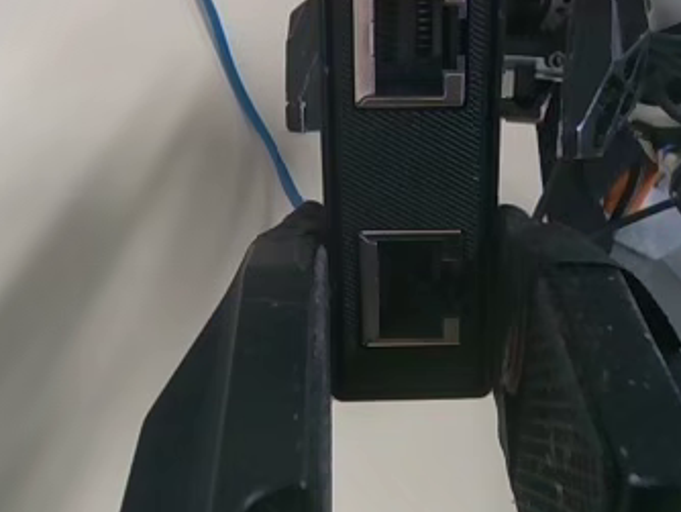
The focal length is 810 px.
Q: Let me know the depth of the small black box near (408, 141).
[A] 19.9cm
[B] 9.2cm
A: B
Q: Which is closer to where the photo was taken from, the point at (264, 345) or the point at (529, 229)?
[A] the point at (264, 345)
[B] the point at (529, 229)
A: A
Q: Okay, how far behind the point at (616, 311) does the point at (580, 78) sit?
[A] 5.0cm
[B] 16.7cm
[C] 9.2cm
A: C
